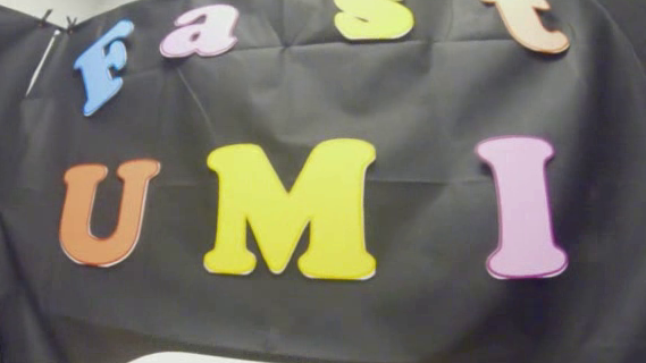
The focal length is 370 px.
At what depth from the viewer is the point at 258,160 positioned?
0.742 meters

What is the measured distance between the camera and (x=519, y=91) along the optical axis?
2.188 ft

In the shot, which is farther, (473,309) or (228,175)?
(228,175)

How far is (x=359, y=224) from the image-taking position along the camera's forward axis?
0.666 m

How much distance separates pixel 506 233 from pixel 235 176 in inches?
21.53

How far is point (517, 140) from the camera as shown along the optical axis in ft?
2.094

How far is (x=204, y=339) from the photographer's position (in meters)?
0.653

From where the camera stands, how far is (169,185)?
772 mm

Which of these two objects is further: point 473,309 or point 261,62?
point 261,62

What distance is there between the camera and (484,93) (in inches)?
27.14

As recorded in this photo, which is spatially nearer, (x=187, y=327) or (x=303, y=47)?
(x=187, y=327)

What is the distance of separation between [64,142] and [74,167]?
0.423 ft

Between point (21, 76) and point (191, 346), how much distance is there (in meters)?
1.182

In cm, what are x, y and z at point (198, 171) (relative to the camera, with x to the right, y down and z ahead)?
(-27.2, -3.0, 76.8)

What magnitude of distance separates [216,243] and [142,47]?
72.9 centimetres

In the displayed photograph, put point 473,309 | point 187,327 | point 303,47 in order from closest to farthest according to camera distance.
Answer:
point 473,309 < point 187,327 < point 303,47

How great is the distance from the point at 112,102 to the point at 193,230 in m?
0.521

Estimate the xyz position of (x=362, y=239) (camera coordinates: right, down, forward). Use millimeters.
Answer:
(74, 119, 657)

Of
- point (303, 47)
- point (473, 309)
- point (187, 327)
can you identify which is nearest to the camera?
point (473, 309)

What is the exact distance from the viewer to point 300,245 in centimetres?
68.0

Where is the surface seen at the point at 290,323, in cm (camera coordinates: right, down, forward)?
(-5.7, 30.6, 64.0)

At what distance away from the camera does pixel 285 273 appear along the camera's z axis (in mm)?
671

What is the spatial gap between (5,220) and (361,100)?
42.07 inches
